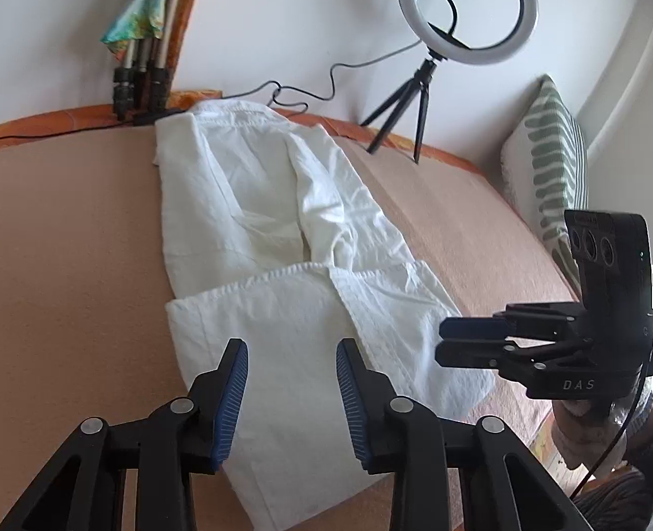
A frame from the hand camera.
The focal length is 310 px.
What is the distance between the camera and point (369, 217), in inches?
~13.2 in

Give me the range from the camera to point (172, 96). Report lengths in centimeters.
~37.2 cm

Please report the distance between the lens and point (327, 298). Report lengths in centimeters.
~21.1 cm

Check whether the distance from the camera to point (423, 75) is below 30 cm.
nope

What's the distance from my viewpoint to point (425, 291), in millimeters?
~280 mm

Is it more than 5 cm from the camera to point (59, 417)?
yep

